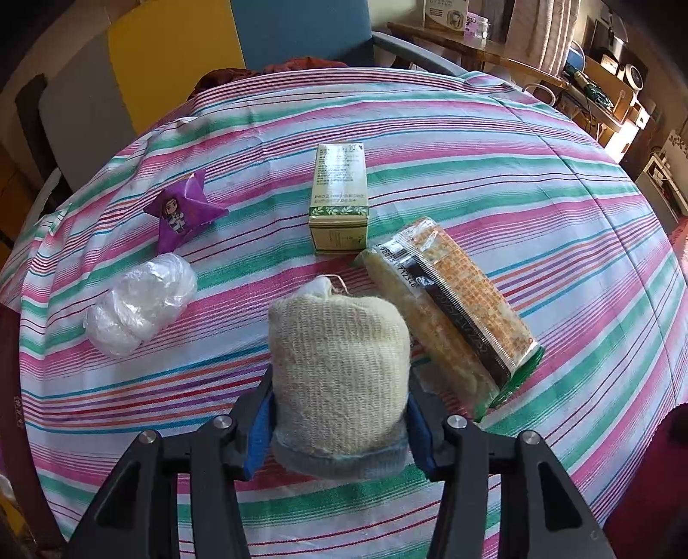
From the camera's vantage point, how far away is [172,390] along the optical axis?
12.0 centimetres

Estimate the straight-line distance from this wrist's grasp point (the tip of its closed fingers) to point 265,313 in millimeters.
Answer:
50

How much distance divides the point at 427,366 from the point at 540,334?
77 mm

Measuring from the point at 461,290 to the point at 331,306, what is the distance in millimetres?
67

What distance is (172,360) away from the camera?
0.127 metres

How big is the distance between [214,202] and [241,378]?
0.433 feet

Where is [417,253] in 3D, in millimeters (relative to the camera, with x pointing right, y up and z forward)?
(39, 23, 126)

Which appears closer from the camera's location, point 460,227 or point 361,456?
point 361,456

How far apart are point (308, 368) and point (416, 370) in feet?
0.199

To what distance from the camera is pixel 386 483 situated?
0.099 m

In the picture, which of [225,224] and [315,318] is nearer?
[315,318]

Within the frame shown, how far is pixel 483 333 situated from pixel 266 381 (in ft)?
0.317

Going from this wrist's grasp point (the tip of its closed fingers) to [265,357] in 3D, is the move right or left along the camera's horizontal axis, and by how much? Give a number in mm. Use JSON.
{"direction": "left", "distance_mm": 38}

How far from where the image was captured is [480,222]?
0.508 feet

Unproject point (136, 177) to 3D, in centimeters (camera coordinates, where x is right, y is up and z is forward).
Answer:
(-19.8, 12.1, 18.3)

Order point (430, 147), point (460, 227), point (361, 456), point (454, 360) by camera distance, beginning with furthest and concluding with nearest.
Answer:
point (430, 147) > point (460, 227) > point (454, 360) > point (361, 456)

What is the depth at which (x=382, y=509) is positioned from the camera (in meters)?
0.093

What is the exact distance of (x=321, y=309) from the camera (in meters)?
0.090

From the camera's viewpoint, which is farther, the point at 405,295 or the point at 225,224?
the point at 225,224

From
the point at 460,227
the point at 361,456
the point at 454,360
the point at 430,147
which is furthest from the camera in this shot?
the point at 430,147

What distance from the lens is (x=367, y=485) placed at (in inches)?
3.88

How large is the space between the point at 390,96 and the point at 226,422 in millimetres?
330

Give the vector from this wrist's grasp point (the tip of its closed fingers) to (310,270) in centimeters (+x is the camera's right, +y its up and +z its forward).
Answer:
(-1.7, 5.3, 1.8)

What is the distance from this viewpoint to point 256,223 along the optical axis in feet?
0.535

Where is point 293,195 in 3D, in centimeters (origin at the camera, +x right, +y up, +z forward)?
(-3.1, 7.3, 17.1)

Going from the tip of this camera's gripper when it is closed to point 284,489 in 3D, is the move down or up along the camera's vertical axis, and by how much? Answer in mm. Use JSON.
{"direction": "down", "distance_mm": 52}

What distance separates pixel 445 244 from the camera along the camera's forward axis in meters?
0.130
